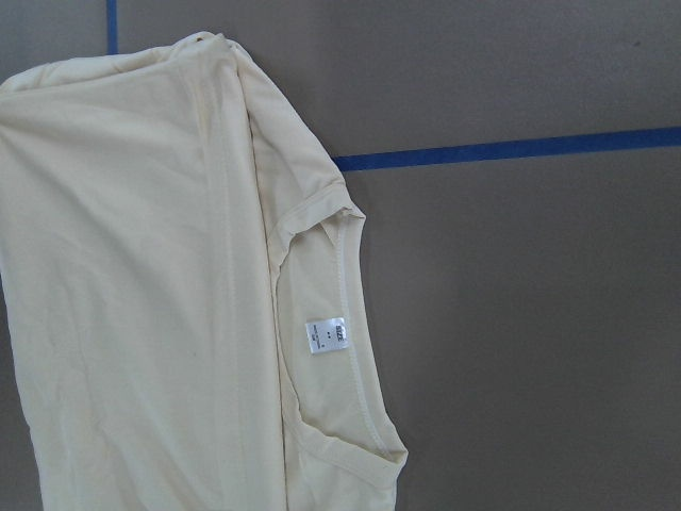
Operator: As seen in the photo, which lies farther from the camera: pixel column 105, row 391 or pixel column 294, row 202?
Robot: Pixel column 105, row 391
Operator: is pixel column 331, row 161 closer than 20 centimetres to the camera
(Y/N)
Robot: N
Operator: Determine whether pixel column 166, row 131 is located at a distance greater than 20 centimetres from the camera. (Y/N)
Robot: Y
Operator: In this picture, how far from the camera is pixel column 353, row 73? Spell it out.
Robot: Thirty-two centimetres
Operator: Distance, pixel column 105, row 391 to pixel column 462, row 320? Spell it out.
Robot: Twenty-eight centimetres
